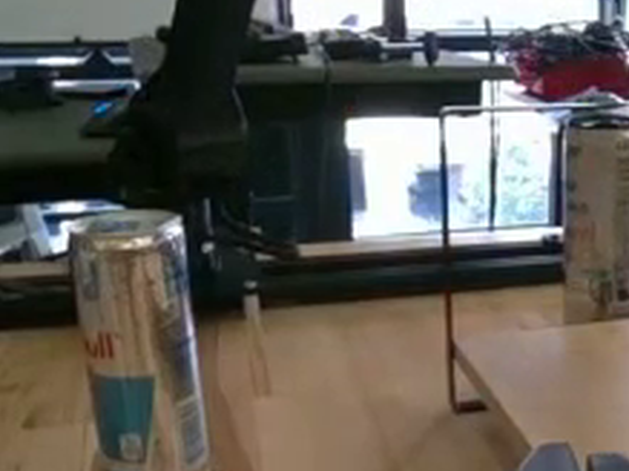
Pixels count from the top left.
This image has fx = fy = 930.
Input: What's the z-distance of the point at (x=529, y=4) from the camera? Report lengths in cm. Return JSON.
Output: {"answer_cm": 357.1}
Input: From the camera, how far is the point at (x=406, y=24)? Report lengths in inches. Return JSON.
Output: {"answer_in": 67.7}
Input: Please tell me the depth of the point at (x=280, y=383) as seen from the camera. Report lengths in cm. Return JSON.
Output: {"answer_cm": 61.7}
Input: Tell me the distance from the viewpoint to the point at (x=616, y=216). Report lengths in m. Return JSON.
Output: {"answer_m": 0.620}
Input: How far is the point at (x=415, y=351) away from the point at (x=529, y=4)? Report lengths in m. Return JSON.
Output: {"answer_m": 3.158}
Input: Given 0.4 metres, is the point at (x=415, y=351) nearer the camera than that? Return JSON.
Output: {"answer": false}
